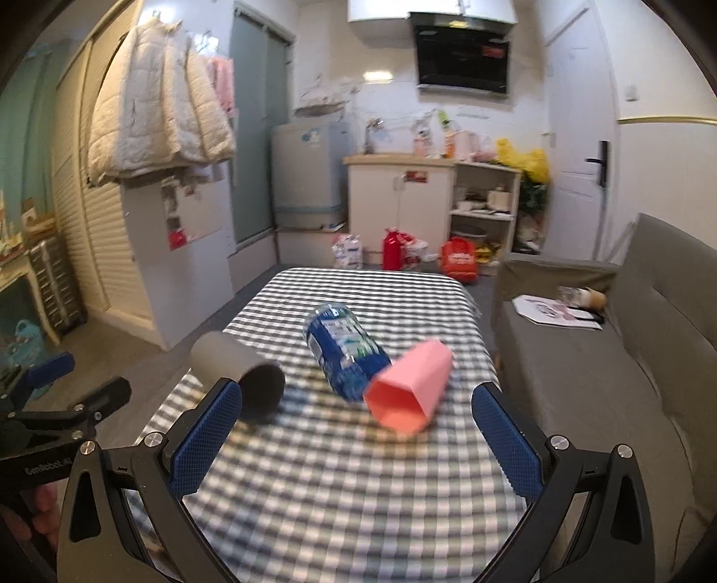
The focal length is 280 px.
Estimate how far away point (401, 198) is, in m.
1.794
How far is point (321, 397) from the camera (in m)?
0.292
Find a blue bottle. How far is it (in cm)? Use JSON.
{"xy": [349, 359], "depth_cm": 25.7}
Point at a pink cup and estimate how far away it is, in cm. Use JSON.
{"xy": [404, 395], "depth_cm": 24.0}
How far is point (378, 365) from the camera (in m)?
0.268
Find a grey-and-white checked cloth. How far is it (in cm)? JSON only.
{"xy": [319, 494], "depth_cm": 18.9}
